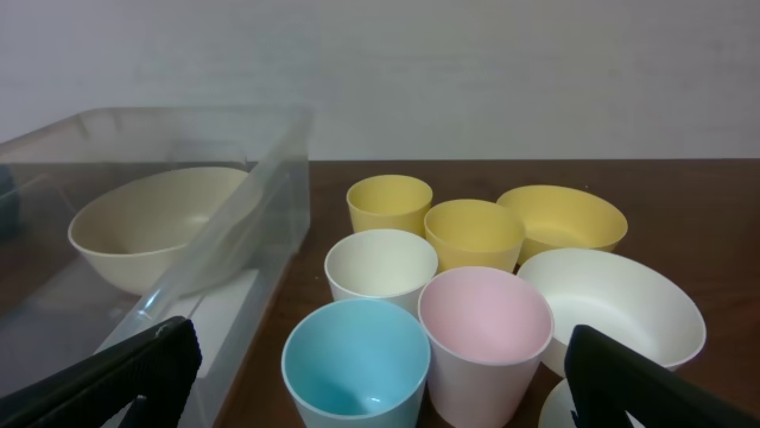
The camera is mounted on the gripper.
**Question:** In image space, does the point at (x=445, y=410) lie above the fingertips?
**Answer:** Nope.

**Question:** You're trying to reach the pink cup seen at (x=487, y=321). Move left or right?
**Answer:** right

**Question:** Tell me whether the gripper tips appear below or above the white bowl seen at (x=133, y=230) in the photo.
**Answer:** Below.

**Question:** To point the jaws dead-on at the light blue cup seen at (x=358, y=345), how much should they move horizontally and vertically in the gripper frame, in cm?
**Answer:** left: 1.2 and down: 10.7

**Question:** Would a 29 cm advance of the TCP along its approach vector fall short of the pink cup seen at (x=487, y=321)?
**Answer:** Nope.

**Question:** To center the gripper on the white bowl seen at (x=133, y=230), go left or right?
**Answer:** left

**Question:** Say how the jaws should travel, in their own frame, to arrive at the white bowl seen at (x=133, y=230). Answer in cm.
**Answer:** left: 25.4, down: 11.1 and forward: 28.0

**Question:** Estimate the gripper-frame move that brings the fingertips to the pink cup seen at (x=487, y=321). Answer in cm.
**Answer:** right: 7.4, down: 10.4 and forward: 13.5

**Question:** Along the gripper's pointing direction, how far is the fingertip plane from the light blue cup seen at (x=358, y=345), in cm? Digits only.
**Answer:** 11.5

